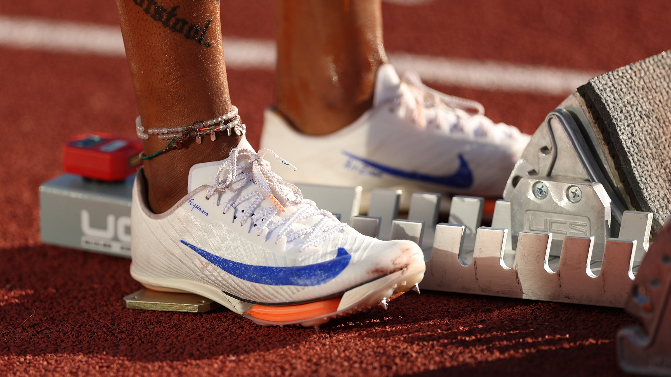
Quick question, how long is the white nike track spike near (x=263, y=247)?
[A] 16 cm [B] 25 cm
[B] 25 cm

